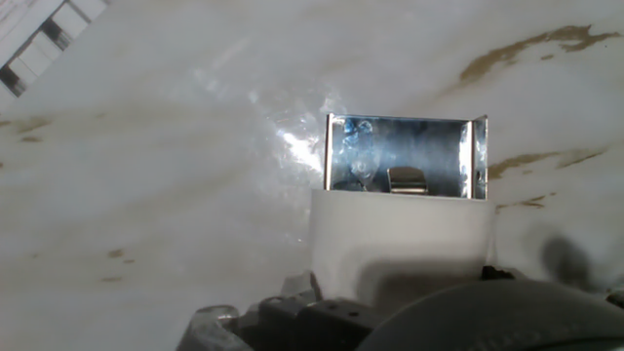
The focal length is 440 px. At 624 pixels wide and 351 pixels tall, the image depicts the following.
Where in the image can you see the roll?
(400, 234)

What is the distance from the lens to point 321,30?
0.303m

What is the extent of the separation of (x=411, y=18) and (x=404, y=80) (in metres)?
0.043

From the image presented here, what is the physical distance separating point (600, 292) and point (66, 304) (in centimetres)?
34.8

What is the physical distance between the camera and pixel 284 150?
0.975 ft

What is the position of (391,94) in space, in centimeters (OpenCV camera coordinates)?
(4.9, -5.7, 29.8)

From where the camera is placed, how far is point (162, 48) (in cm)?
30.6

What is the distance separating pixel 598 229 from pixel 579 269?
0.029 meters

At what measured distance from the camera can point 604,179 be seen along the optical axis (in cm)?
28.9

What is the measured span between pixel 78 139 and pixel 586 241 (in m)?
0.344

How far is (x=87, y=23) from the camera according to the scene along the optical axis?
1.015 feet

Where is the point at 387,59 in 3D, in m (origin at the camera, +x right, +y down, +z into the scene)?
(0.047, -0.080, 0.300)

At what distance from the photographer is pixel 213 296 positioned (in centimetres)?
29.1

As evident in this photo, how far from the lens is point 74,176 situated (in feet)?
0.987

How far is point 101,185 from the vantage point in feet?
0.983
